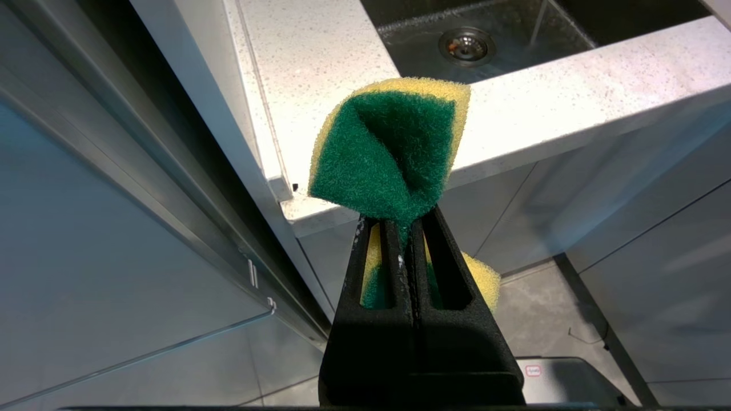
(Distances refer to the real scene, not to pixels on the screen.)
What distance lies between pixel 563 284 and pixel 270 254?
97.6cm

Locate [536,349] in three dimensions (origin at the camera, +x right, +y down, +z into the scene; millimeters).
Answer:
(468, 384, 1004)

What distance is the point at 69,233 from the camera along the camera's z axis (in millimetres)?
223

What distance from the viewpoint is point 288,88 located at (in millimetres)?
412

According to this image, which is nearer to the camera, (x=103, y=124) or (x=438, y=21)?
(x=103, y=124)

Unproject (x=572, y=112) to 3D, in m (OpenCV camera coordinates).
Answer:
(0.224, -0.104, 0.397)

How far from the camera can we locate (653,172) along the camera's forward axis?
69.0 cm

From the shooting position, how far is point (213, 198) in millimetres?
286

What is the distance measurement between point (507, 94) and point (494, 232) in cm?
30.9

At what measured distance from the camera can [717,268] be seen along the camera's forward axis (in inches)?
27.06

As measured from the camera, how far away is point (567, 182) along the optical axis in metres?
0.56

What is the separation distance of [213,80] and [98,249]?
0.458 ft

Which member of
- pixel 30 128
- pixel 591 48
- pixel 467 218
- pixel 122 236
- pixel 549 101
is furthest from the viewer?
pixel 591 48

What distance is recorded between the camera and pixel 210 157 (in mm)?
282

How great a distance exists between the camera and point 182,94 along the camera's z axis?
24.0 centimetres

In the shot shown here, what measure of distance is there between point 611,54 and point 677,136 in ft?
0.74

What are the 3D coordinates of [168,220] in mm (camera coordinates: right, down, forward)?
(-130, 8, 244)

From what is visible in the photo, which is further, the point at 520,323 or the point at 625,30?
the point at 520,323

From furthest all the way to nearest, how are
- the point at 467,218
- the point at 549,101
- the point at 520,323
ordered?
the point at 520,323 → the point at 467,218 → the point at 549,101

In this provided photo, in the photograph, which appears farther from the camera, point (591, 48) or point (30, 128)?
point (591, 48)

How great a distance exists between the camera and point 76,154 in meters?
0.18

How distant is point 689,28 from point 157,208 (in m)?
0.63

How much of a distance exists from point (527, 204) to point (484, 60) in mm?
345
